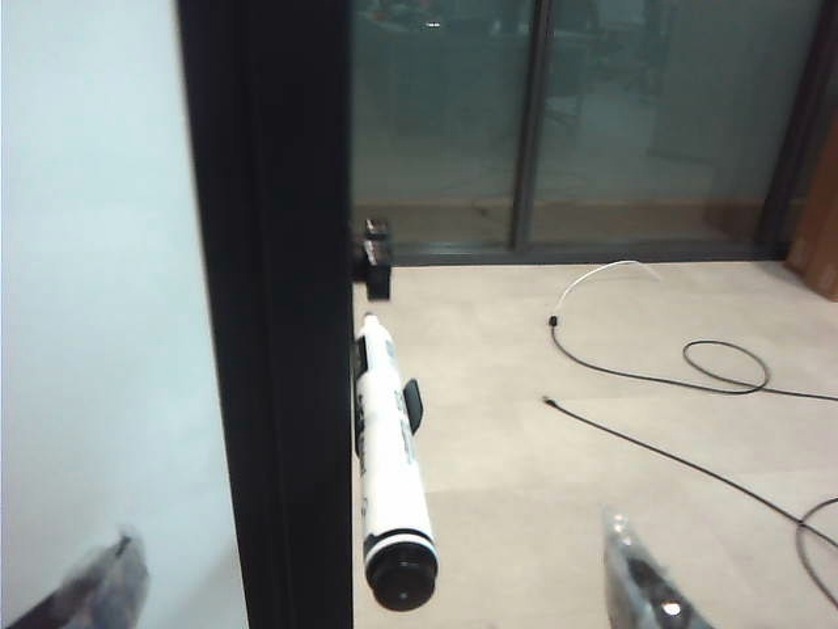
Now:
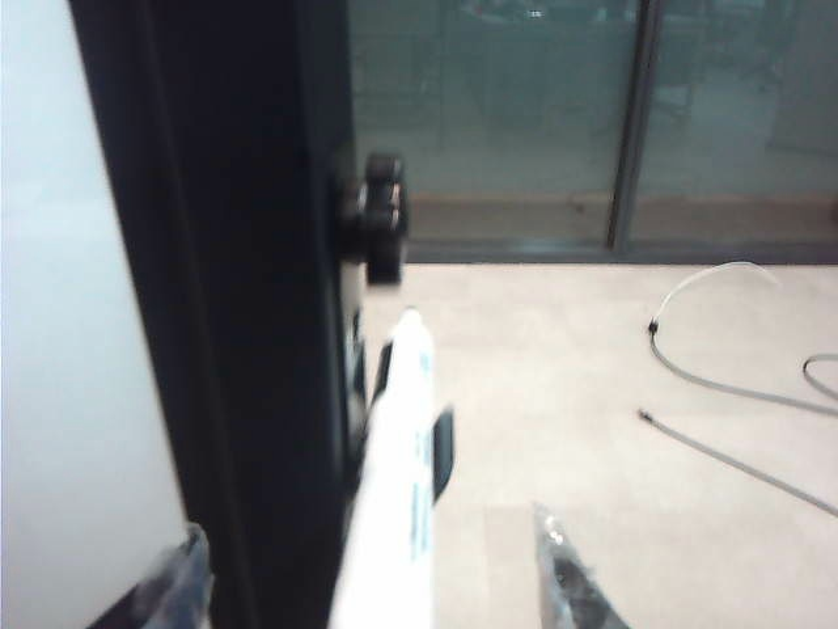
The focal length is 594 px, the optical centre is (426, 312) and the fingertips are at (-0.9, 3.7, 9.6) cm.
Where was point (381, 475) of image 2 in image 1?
[380, 415]
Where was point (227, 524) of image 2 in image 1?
[275, 461]
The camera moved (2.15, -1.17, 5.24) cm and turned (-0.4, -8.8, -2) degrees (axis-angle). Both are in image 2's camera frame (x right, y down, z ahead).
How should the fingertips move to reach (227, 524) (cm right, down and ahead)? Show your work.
Same point in image 1: (275, 461)
Lens distortion: small
Corrected for the turn = (275, 461) rotated by (0.4, 8.8, 2) degrees = (365, 449)
Shift in x = 365 − 227 = 138 px
Pixels from centre = 365 − 426 = -61 px
Depth = (focal length × move right − pixels from centre × move ahead) ÷ shift = (594 × 2.15 − (-61) × 5.24) ÷ 138 = (1277.1 − (-319.64)) ÷ 138 = 1596.74 ÷ 138 = 11.6 cm
Right of the camera = (x − centre x) × depth ÷ focal length = (227 − 426) × 11.6 ÷ 594 = -3.9 cm
Down from the camera = (y − centre y) × depth ÷ focal length = (524 − 312) × 11.6 ÷ 594 = 4.1 cm
Offset = (right, down, depth) − fingertips = (-3.9, 4.1, 11.6) − (-0.9, 3.7, 9.6) = (-3.0, 0.4, 2.0) cm
Between the fingers? maybe
